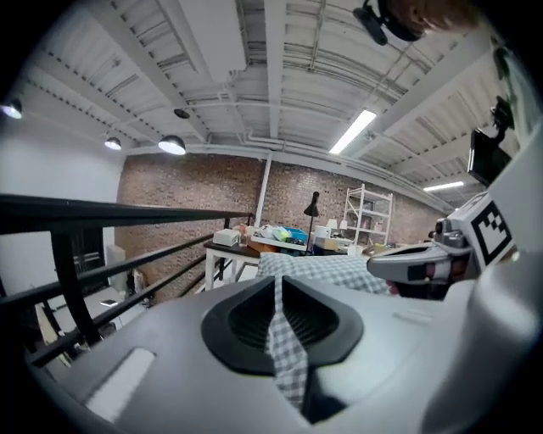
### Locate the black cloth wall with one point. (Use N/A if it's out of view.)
N/A

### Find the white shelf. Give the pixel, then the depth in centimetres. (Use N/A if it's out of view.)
(x=370, y=219), 308 cm

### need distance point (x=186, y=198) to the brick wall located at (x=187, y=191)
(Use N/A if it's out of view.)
21 cm.

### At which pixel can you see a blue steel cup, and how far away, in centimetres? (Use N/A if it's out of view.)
N/A

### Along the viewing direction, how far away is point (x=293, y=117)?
216 cm.

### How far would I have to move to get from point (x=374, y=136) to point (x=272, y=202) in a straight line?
241 cm.

